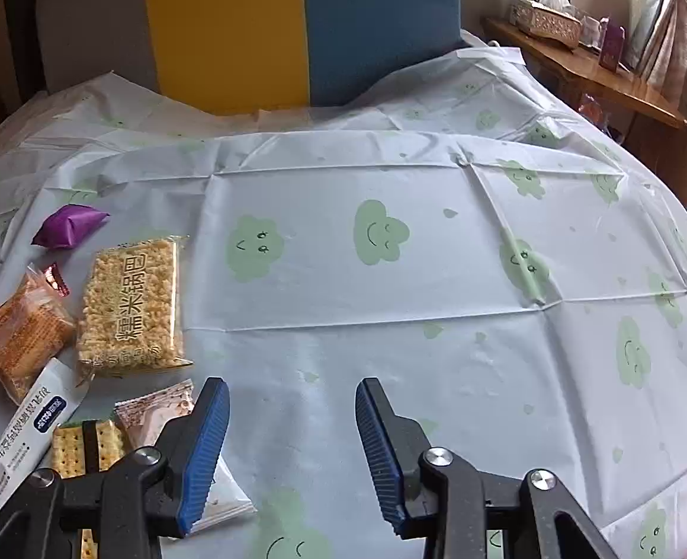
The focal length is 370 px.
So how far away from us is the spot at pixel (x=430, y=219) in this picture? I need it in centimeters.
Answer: 29.7 cm
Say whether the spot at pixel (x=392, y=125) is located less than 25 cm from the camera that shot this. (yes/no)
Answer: no
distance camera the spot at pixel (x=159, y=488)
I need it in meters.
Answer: 0.061 m
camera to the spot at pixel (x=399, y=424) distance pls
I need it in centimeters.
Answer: 9.4 cm
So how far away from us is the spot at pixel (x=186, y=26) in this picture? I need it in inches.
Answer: 25.3 in
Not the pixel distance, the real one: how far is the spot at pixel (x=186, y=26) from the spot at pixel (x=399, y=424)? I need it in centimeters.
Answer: 91.5 cm
